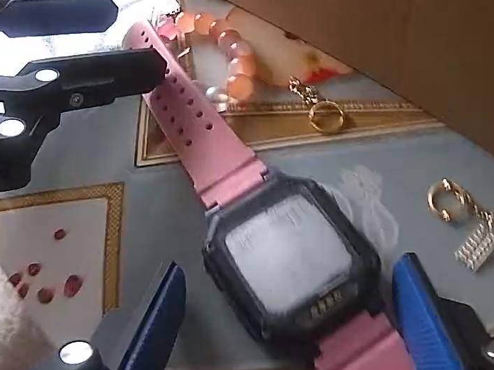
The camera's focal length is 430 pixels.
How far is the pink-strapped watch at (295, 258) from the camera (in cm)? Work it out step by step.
Actual span ~ 3.5 cm
Edges: (234, 308), (346, 217)
Apparent span = sqrt((346 - 234)**2 + (308 - 217)**2) = 144 px
Depth = focal length * actual span / apparent span = 430 * 3.5 / 144 = 10.5 cm
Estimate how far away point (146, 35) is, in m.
0.17
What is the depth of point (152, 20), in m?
0.19
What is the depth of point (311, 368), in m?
0.10
